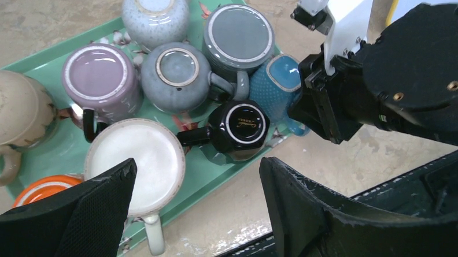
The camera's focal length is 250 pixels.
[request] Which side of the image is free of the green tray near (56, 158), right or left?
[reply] Right
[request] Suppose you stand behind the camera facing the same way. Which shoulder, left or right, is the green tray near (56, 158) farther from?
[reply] Right
